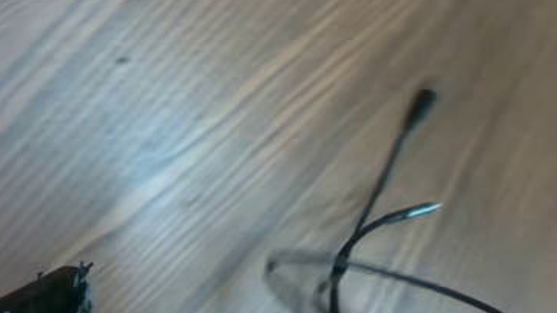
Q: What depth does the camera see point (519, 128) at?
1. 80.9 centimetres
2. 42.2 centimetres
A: 2
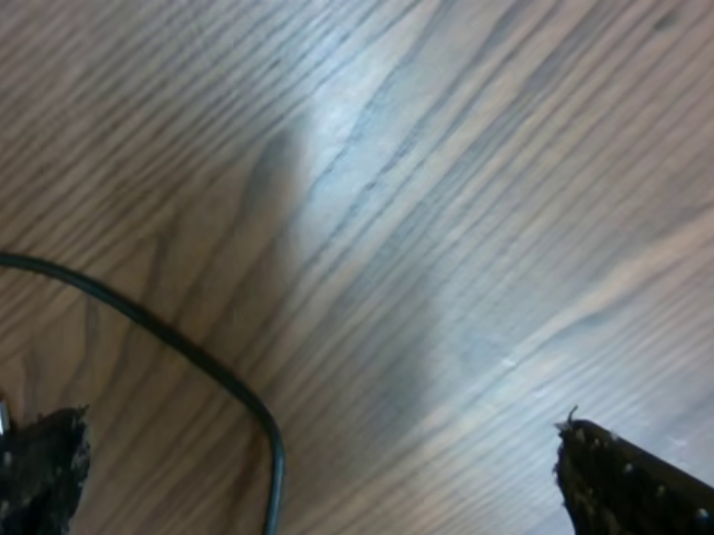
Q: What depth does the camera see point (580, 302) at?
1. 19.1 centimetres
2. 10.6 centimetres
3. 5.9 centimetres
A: 1
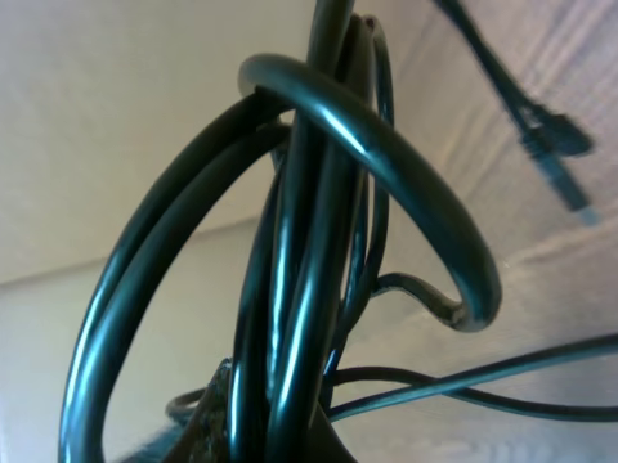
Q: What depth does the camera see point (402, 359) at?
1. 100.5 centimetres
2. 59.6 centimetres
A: 2
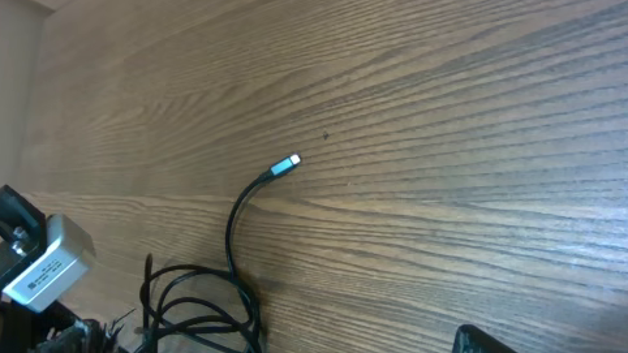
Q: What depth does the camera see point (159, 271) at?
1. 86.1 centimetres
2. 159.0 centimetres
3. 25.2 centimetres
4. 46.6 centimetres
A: 4
